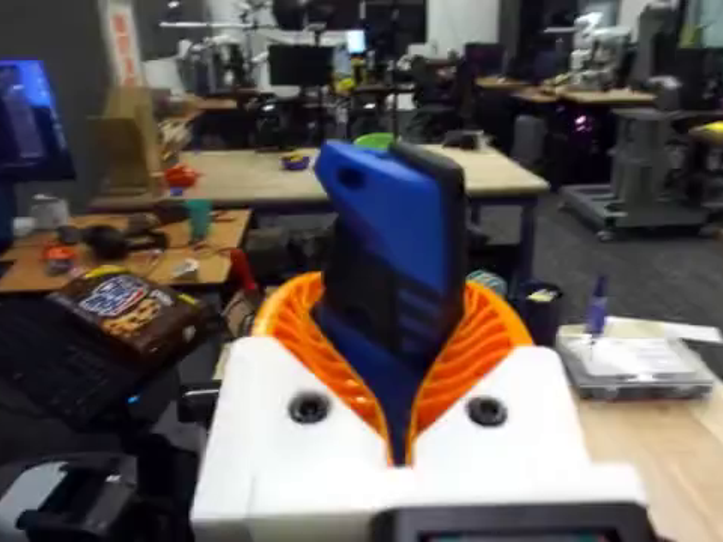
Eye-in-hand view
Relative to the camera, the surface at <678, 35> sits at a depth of five hundred ten centimetres.
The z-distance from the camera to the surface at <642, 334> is ninety-six centimetres.
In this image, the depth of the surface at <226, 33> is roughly five hundred seventy-one centimetres.
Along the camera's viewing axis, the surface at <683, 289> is three hundred fifty-three centimetres out.
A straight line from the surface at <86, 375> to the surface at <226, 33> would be five hundred fifty-five centimetres long.
